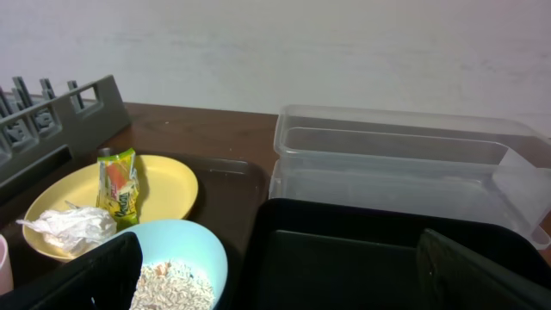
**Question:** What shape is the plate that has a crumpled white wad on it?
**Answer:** The plate is round.

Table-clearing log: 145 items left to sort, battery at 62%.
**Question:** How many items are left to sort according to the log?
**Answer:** There are 145 items left to sort.

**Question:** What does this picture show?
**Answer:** A table holds a yellow plate with a packet and a crumpled white wad, a bowl with pale grain-like scraps, a grey rack, a clear plastic container and black trays, with gripper parts at the edges.

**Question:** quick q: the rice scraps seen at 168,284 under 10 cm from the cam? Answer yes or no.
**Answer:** No.

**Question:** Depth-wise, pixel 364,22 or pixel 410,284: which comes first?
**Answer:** Pixel 410,284.

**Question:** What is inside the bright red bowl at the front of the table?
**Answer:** The bowl at the front is light blue, not red, and it holds pale grain-like scraps.

